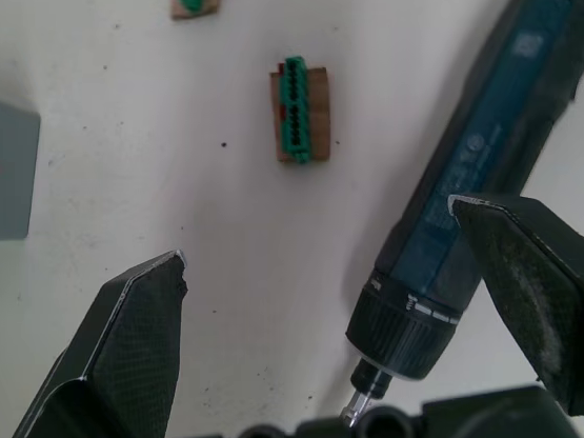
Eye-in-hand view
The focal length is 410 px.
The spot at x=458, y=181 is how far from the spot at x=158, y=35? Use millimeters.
171 millimeters.
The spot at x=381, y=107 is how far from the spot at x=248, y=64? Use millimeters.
70 millimeters.
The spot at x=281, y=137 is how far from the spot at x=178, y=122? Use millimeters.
62 millimeters.
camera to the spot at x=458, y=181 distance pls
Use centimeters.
15.3 centimeters.
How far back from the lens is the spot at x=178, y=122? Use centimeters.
20.9 centimeters.
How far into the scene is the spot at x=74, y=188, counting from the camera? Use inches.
8.5 inches.
